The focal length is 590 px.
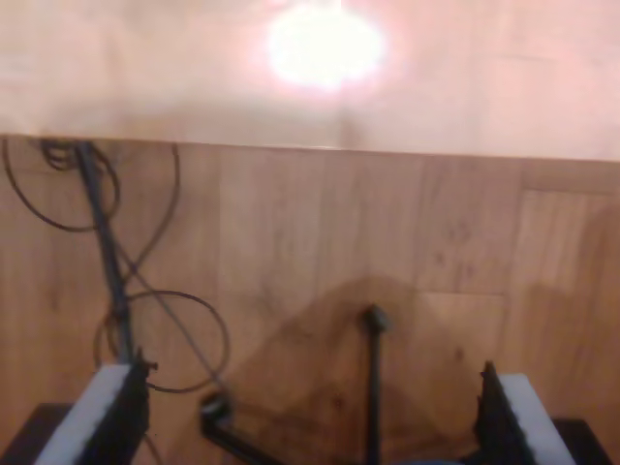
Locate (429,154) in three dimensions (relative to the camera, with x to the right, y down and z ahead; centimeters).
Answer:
(6.5, -4.3, 33.9)

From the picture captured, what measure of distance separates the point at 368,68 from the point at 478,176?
88 millimetres

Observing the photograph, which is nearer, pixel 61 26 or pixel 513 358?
pixel 61 26

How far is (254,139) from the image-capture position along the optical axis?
1.082ft

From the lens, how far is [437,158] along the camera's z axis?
33.9 cm

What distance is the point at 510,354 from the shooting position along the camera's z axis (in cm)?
36.8

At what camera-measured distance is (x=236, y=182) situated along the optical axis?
332 mm

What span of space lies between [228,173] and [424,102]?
118mm

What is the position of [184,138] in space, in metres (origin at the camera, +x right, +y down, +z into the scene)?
(-0.074, -0.051, 0.328)

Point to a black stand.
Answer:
[373,379]

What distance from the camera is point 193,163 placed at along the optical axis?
1.072 feet

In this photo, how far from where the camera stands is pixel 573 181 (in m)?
0.346

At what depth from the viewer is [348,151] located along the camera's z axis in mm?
335

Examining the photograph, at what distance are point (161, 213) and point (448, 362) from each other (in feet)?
0.639

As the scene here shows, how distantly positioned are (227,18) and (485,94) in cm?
14.9

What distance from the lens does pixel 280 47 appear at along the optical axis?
0.321 meters

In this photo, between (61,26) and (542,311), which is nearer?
(61,26)
